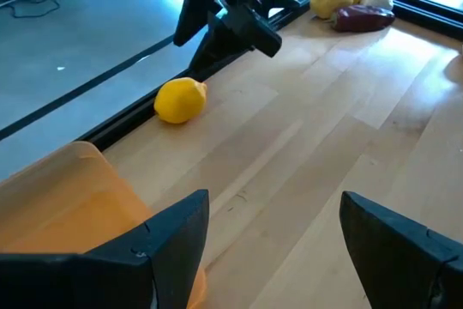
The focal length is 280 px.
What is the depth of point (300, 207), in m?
0.30
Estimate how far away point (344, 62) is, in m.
0.45
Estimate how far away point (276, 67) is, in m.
0.44
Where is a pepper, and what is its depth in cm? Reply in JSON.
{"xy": [355, 18], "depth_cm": 49.1}
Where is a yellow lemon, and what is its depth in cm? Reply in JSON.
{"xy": [179, 102], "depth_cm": 34.7}
